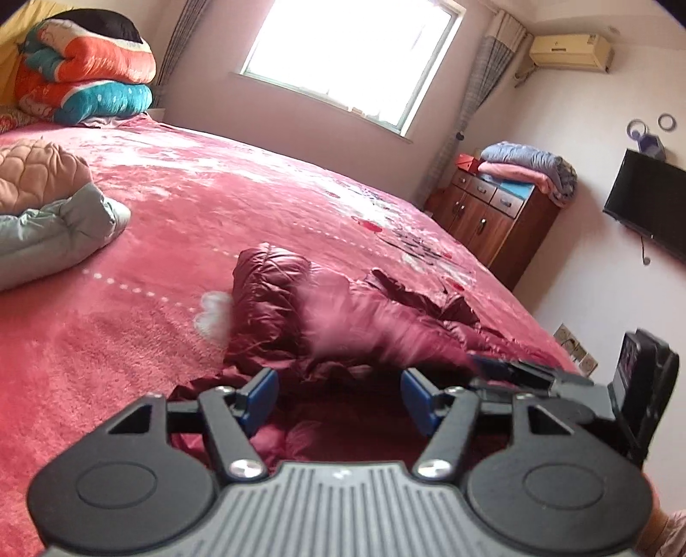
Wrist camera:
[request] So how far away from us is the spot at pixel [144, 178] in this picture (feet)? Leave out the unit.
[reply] 1.6
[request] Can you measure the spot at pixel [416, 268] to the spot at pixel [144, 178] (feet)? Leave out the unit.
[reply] 1.9
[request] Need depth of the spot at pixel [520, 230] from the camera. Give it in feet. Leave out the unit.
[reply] 5.2
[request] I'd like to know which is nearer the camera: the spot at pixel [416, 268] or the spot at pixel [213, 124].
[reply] spot at pixel [416, 268]
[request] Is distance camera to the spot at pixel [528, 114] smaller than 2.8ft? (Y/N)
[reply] N
